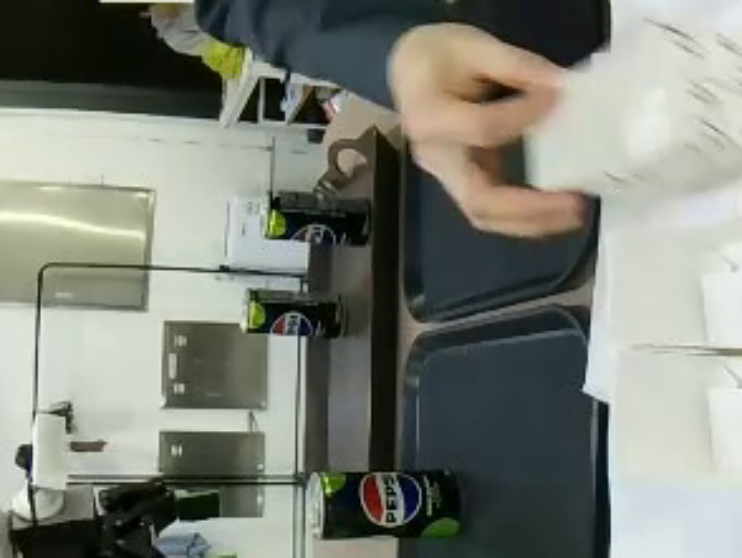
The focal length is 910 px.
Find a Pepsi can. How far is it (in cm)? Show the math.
Location: (347, 503)
Edges: (308, 506), (460, 503)
Apparent size = √((460 - 308)² + (506 - 503)²) = 152 px
Physical size ≈ 11.8 cm
Depth = focal length · physical size / apparent size = 910 · 11.8 / 152 = 70.6 cm
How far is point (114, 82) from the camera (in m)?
3.538
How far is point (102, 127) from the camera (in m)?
3.533
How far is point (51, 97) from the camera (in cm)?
346.6
